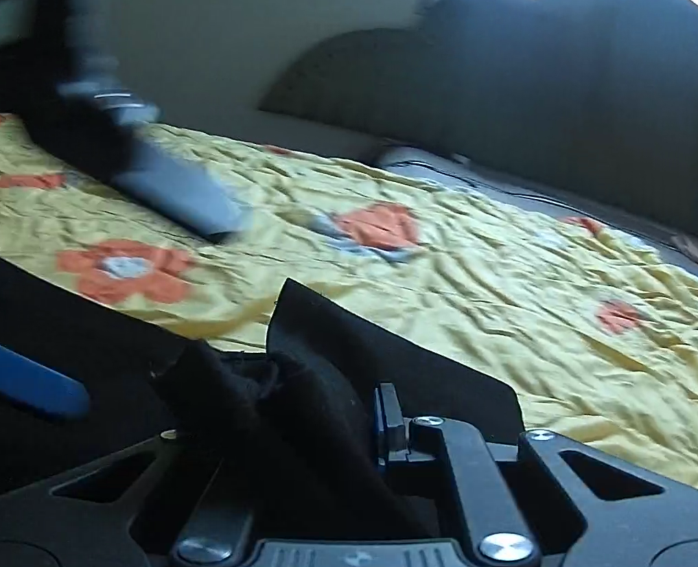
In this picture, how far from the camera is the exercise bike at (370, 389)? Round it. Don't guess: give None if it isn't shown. None
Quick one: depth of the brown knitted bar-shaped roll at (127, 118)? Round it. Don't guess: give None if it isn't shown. None
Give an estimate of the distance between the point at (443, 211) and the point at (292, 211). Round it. 0.26 m
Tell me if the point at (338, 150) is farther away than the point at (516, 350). Yes
